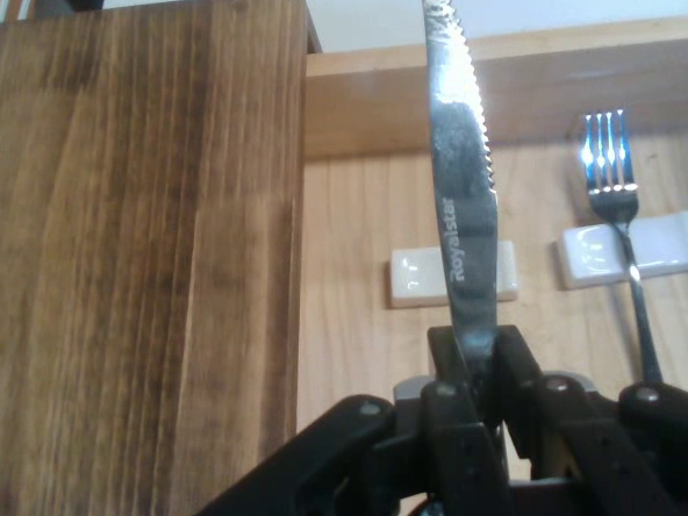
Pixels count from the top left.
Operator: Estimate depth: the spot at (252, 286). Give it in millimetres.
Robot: roughly 323 mm
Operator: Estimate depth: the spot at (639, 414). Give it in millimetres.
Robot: roughly 134 mm
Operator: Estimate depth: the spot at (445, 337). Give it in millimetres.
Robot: roughly 172 mm
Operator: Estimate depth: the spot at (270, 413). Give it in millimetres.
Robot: roughly 301 mm
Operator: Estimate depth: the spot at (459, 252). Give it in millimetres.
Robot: roughly 168 mm
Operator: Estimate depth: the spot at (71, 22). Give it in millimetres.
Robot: roughly 402 mm
